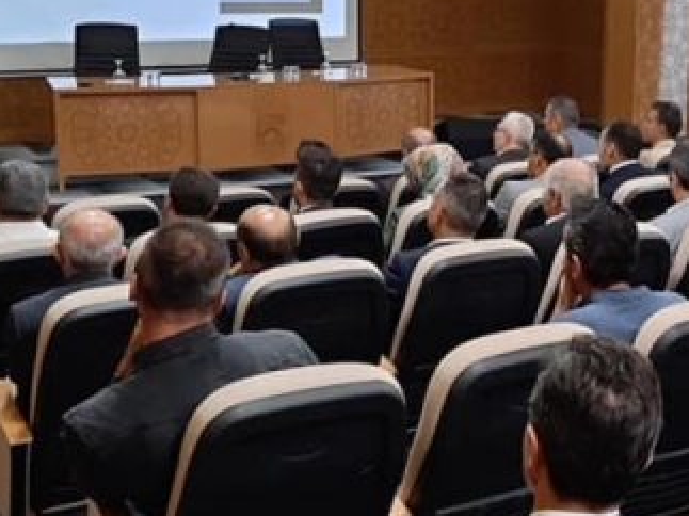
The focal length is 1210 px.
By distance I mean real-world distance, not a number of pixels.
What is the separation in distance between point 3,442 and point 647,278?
1.82 meters

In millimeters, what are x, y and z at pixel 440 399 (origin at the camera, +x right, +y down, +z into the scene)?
(178, 260, 2242)

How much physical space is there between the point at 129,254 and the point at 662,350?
1.79 meters

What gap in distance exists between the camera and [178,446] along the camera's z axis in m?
2.31

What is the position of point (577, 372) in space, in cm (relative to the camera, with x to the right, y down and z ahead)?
(31, 15, 160)

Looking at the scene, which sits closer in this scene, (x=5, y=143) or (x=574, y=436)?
(x=574, y=436)

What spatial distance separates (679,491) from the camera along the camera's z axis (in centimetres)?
263

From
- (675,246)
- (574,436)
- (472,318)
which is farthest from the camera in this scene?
(675,246)

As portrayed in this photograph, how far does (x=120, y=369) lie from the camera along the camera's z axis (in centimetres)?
264

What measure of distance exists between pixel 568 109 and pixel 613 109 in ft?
12.3

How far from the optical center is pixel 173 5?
922 cm

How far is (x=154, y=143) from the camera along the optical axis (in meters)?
7.90

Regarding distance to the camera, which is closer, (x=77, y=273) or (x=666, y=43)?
(x=77, y=273)

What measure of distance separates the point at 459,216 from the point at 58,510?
1.36 meters

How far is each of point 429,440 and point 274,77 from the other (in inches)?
243

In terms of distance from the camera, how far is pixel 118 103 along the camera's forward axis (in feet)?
25.4

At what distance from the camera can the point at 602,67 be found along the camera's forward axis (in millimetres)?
10097

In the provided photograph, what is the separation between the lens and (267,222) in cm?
330

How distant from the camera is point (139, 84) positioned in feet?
26.0

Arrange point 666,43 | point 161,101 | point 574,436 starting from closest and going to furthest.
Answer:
1. point 574,436
2. point 161,101
3. point 666,43

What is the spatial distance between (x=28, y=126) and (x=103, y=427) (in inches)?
277

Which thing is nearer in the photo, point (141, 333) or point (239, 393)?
point (239, 393)

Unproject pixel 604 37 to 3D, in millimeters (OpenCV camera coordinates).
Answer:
(2137, -1822, 9778)
